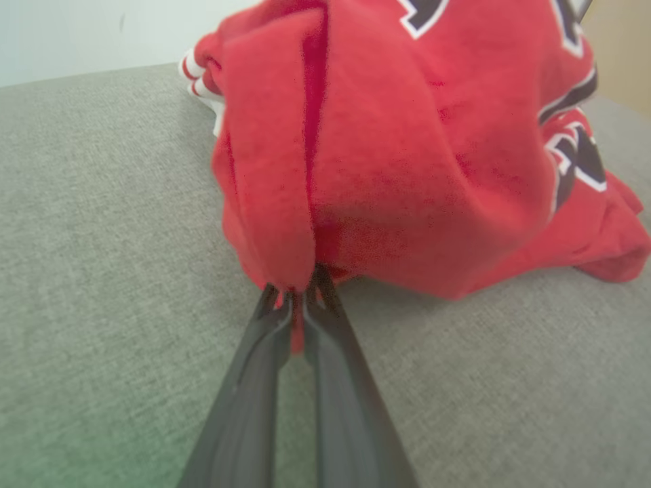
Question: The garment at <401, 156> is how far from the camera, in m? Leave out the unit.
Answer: 0.070

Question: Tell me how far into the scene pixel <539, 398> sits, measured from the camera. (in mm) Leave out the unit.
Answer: 112

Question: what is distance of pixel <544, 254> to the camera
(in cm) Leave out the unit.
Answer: 12.5

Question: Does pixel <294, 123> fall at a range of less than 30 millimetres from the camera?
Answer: no

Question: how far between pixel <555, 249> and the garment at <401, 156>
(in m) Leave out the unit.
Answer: 0.090

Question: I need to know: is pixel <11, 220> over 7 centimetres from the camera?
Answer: yes

